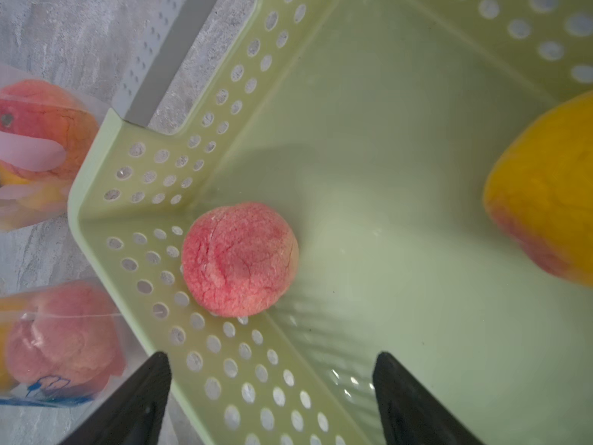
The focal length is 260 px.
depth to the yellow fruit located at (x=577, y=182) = 9.9 cm
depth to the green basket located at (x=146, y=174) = 14.4 cm
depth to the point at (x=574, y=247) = 10.0 cm
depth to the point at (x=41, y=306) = 14.8 cm
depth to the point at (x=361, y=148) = 16.6 cm
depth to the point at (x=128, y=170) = 13.4 cm
